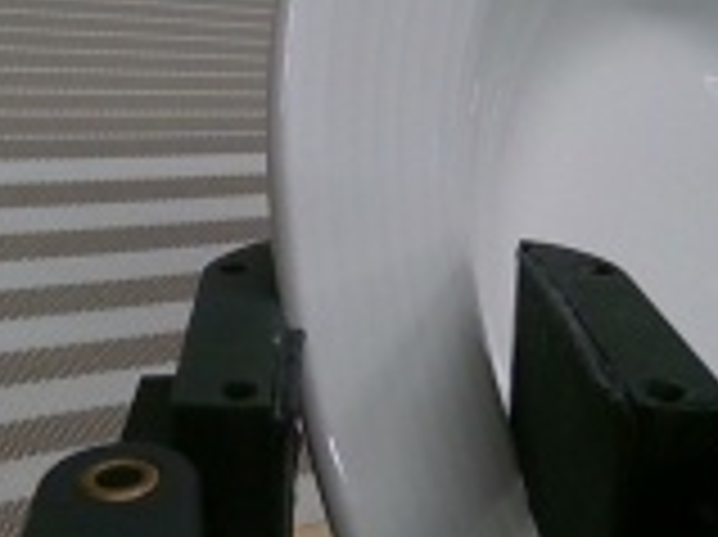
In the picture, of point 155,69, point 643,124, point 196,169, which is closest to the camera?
point 643,124

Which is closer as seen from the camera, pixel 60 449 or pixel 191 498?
pixel 191 498

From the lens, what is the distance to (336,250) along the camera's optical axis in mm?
92

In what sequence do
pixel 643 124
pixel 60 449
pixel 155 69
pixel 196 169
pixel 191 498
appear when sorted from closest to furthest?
1. pixel 191 498
2. pixel 643 124
3. pixel 60 449
4. pixel 196 169
5. pixel 155 69

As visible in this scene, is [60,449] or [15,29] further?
[15,29]

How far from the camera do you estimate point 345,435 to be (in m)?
0.09

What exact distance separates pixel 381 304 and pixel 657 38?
0.10 metres

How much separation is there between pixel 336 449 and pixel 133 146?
28.2 cm

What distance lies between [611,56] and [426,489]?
0.324ft

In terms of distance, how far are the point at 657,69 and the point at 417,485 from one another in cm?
10.6

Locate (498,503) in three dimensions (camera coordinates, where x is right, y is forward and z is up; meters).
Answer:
(0.013, 0.095, -0.023)

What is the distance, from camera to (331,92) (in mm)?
95

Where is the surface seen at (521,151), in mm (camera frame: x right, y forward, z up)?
(24, 144, 17)

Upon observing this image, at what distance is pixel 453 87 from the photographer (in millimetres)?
106

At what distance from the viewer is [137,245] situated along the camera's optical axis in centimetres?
31.5

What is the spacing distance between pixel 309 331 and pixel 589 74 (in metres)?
0.09

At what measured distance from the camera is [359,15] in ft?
0.32

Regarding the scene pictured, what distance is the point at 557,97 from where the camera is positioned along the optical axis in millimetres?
153

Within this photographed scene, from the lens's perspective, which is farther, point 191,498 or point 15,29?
point 15,29

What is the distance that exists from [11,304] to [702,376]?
23.6 centimetres

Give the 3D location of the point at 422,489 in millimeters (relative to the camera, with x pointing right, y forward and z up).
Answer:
(6, 91, -20)

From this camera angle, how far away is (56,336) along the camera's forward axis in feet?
0.91

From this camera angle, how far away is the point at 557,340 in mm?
89
